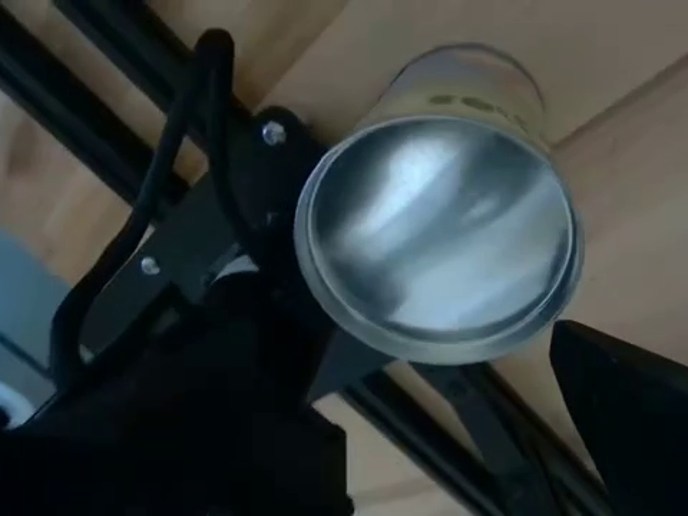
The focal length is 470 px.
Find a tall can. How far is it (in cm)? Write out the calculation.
Position in the image: (439, 234)
Edges: (297, 252), (557, 176)
Size in pixels = √((557 - 297)² + (252 - 176)²) = 271 px
Physical size ≈ 6.5 cm
Depth = focal length · physical size / size in pixels = 470 · 6.5 / 271 = 11.3 cm
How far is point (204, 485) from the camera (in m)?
0.08
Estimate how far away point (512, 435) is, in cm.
23.8
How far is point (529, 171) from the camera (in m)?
0.10
